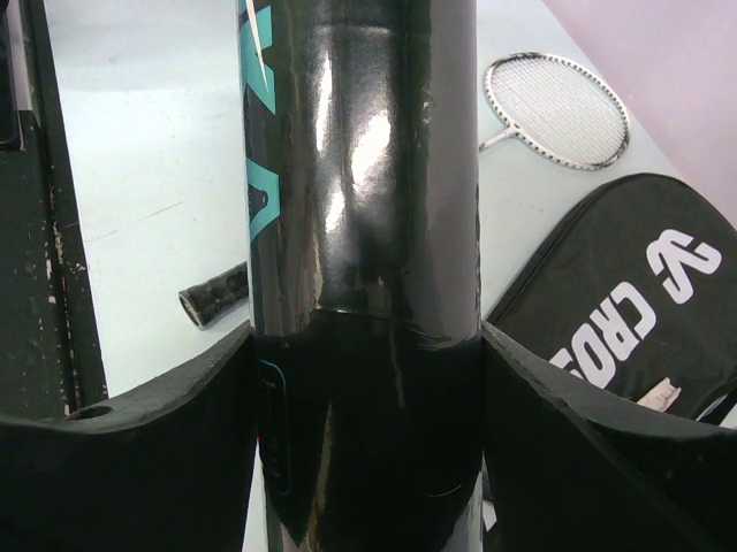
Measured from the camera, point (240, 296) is 32.6cm away.
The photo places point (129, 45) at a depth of 43.1cm.
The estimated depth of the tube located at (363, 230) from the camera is 9.8cm.
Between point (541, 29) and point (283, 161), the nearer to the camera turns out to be point (283, 161).
